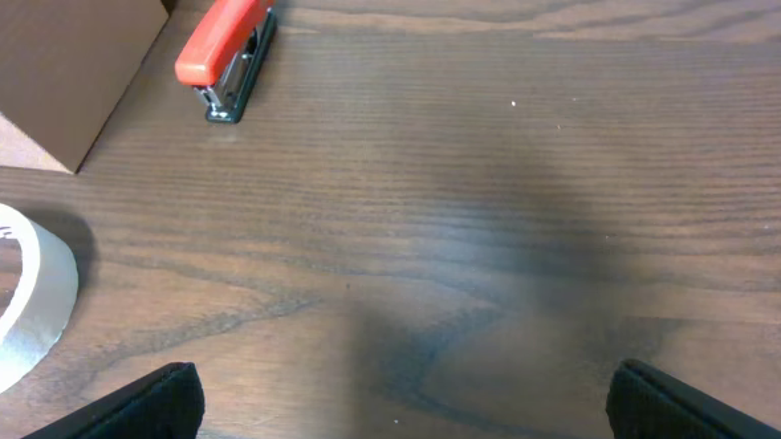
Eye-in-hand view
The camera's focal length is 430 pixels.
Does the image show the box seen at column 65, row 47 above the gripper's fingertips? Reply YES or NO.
YES

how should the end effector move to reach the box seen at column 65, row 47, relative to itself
172 millimeters left, 69 millimeters up and 164 millimeters forward

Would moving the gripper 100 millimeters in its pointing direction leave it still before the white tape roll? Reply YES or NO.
NO

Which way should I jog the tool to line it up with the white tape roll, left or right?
left

